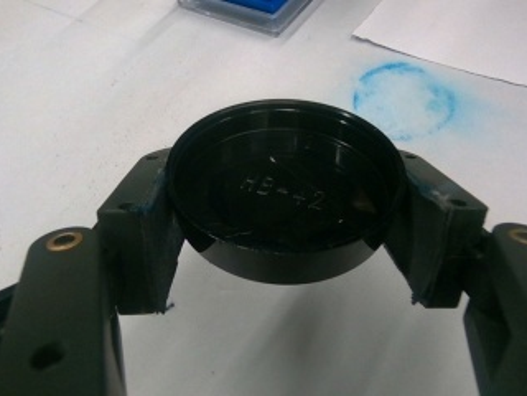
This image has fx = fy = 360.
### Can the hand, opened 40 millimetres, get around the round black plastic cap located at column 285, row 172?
nope

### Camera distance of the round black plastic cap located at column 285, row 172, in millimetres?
~107 millimetres

